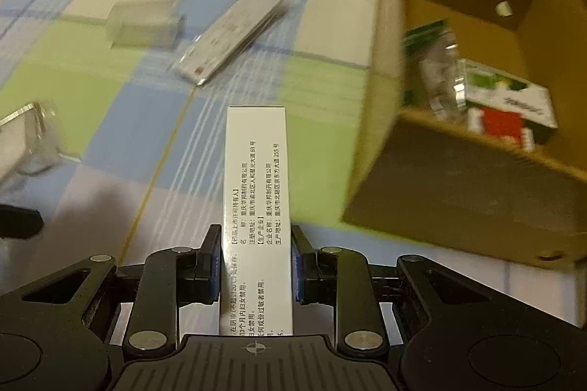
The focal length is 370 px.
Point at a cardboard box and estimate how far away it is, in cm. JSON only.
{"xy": [435, 181], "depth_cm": 18.7}
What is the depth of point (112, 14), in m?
0.353
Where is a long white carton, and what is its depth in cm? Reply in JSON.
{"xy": [257, 244], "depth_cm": 12.5}
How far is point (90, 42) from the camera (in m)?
0.365
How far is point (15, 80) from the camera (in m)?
0.336
